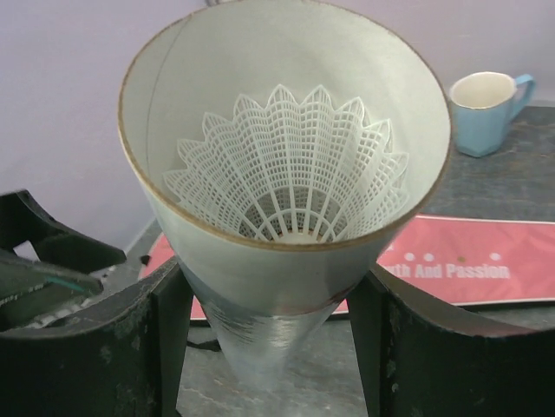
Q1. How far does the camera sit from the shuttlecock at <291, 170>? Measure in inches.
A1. 5.5 in

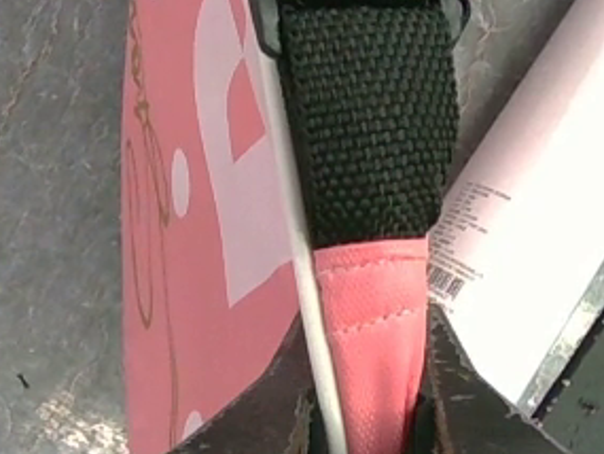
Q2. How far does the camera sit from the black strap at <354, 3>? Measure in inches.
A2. 4.1 in

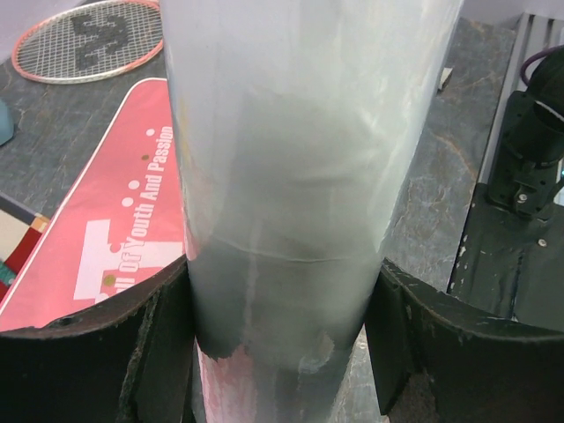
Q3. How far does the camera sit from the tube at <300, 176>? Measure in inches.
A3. 2.9 in

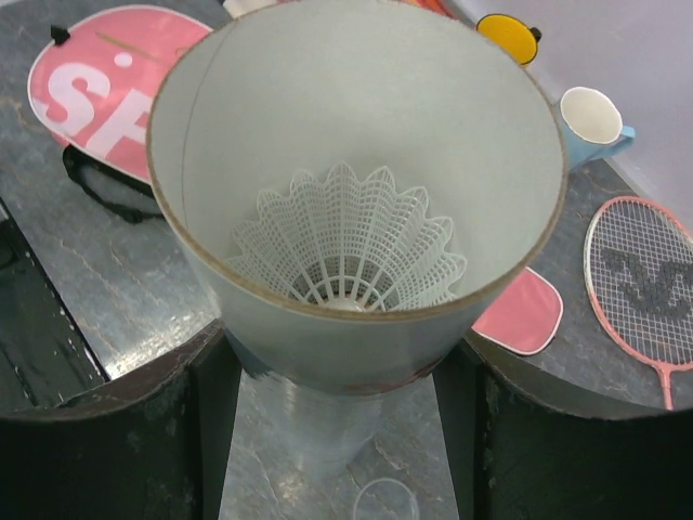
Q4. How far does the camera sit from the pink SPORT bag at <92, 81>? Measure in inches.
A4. 19.8 in

